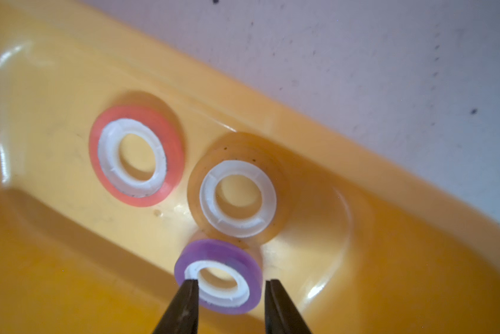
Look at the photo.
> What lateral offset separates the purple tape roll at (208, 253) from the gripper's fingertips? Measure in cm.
My estimate is 1.7 cm to the left.
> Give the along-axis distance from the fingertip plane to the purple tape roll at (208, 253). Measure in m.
Close to 0.017 m.
